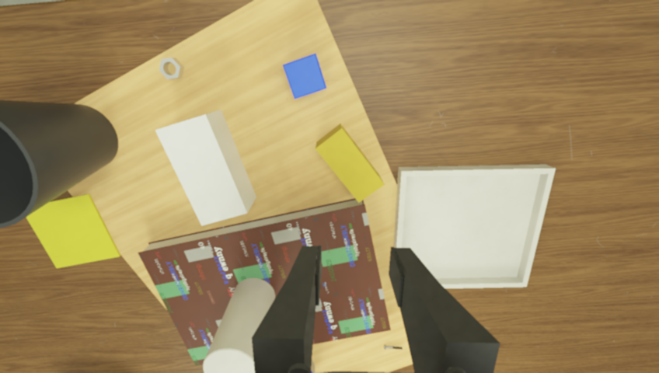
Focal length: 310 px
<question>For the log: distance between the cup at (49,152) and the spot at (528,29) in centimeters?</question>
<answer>around 37.8 cm</answer>
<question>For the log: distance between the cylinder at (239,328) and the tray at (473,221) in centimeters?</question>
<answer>around 24.6 cm</answer>
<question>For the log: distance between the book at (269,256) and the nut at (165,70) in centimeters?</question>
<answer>around 19.4 cm</answer>
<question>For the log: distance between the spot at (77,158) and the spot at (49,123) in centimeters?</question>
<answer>around 2.9 cm</answer>
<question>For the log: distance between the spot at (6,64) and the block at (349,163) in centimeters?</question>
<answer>around 31.0 cm</answer>
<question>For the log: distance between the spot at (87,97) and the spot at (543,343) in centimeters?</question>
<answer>around 56.6 cm</answer>
